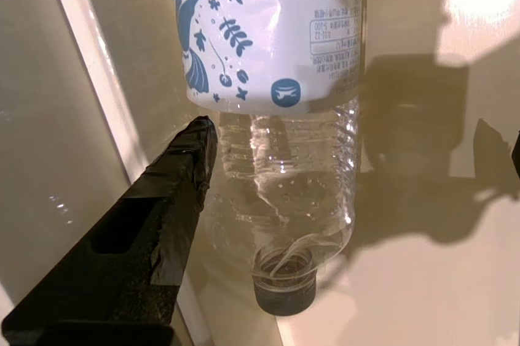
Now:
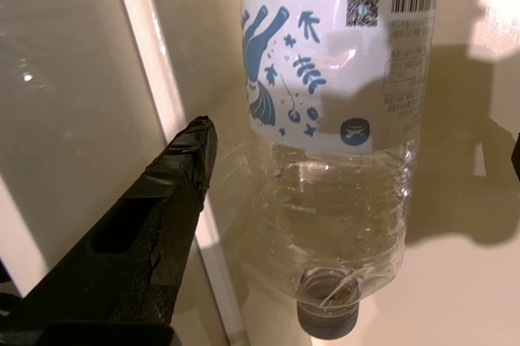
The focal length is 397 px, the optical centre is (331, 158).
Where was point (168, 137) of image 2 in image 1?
[108, 115]
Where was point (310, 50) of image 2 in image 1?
[234, 12]
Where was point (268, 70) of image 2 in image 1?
[197, 35]
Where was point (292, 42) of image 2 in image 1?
[216, 4]
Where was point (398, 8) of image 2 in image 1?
out of view
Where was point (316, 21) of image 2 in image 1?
out of view
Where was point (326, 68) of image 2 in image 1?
[251, 29]
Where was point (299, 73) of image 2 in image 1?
[226, 36]
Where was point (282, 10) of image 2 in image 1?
out of view
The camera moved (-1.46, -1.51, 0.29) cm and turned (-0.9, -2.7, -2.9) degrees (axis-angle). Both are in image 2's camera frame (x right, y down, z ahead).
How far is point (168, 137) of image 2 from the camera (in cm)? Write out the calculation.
Match in image 1: (108, 115)
Lens distortion: small
Without the rotation = (108, 115) rotated by (0.9, 2.7, 2.9) degrees = (134, 99)
Disparity in y = 99 − 137 = -38 px
Pixels from centre = 99 − 158 = -59 px
Depth = (focal length × move down − pixels from centre × move ahead) / disparity = (397 × (-1.51) − (-59) × 0.29) / (-38) = (-599.47 − (-17.11)) / (-38) = -582.36 / (-38) = 15.3 cm
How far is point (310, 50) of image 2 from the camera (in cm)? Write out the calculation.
Match in image 1: (234, 12)
Lens distortion: small
Without the rotation = (234, 12) rotated by (0.9, 2.7, 2.9) degrees = (261, 2)
Disparity in x = 261 − 310 = -49 px
Pixels from centre = 261 − 331 = -70 px
Depth = (focal length × move right − pixels from centre × move ahead) / disparity = (397 × (-1.46) − (-70) × 0.29) / (-49) = (-579.62 − (-20.3)) / (-49) = -559.32 / (-49) = 11.4 cm
